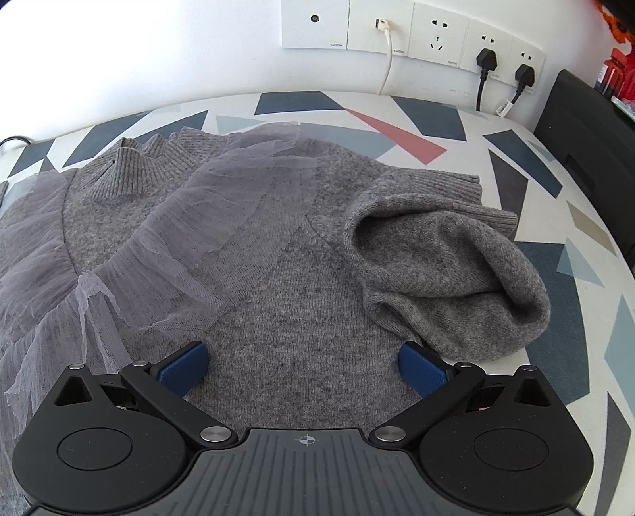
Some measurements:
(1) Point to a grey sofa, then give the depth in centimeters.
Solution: No grey sofa in view, so I can't say.
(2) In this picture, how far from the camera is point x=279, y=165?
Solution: ~21.5 cm.
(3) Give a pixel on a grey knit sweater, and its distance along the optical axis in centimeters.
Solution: x=286, y=286, 16.9 cm
